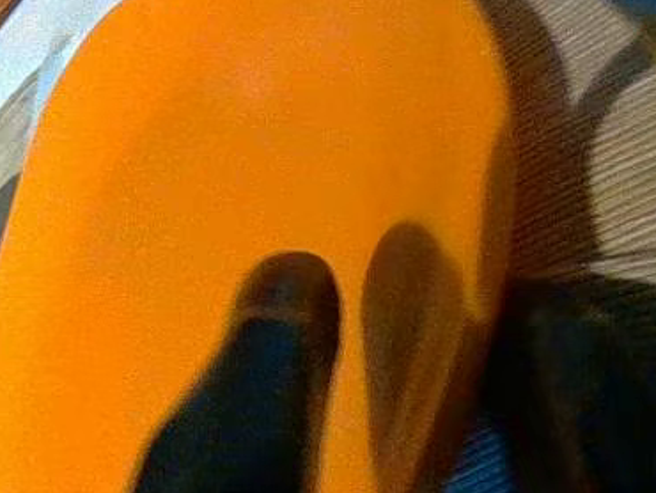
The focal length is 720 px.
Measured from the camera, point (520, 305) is 90 mm away.
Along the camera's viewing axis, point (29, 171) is 259 mm out.
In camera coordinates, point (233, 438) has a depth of 65 mm.
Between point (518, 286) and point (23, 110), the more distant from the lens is point (23, 110).
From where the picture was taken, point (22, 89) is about 364 mm away.
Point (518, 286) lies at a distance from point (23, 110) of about 316 mm.
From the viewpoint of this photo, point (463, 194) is 108 mm away.
